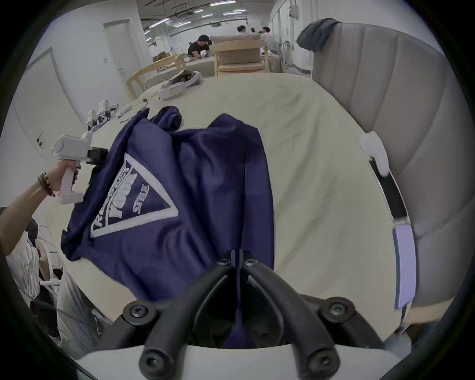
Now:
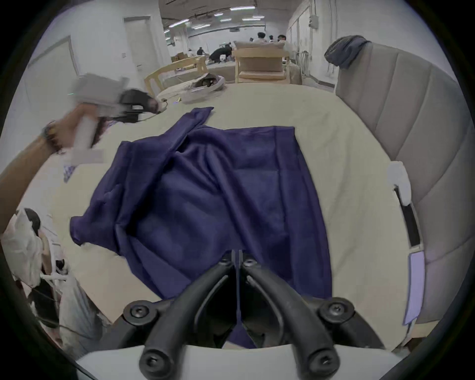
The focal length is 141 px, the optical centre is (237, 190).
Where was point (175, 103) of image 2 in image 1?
[155, 101]
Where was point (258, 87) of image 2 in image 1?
[233, 78]
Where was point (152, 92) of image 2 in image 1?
[134, 94]
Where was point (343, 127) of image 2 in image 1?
[316, 107]
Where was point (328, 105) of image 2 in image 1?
[302, 89]
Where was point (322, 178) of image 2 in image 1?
[287, 156]
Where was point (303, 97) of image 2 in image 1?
[276, 83]
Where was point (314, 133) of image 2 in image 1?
[283, 115]
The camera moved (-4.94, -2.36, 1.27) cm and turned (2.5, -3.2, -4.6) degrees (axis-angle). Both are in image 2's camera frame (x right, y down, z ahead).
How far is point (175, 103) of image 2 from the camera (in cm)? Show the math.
In image 1: (155, 101)
Lens distortion: too large to triangulate
Estimated depth: about 62.0 cm
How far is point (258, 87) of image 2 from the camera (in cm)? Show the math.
In image 1: (233, 78)
Lens distortion: too large to triangulate
Estimated depth: about 58.9 cm
